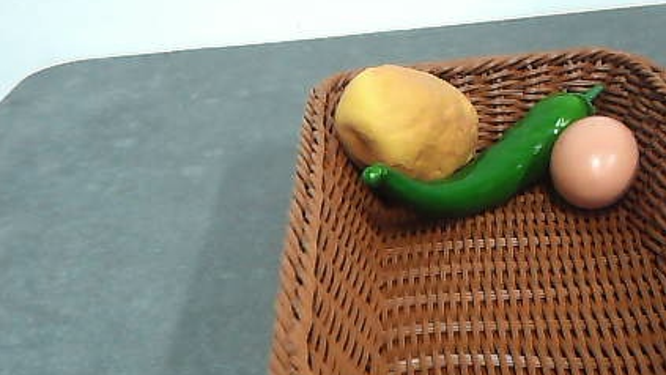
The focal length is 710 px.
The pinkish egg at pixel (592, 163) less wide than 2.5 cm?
No
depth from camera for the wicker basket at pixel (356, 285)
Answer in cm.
30.5 cm
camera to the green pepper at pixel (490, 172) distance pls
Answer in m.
0.370 m
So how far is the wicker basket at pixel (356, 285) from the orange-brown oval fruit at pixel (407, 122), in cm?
9.1 cm
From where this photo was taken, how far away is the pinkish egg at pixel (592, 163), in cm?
35.3 cm
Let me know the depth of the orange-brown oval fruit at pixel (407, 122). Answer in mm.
345 mm
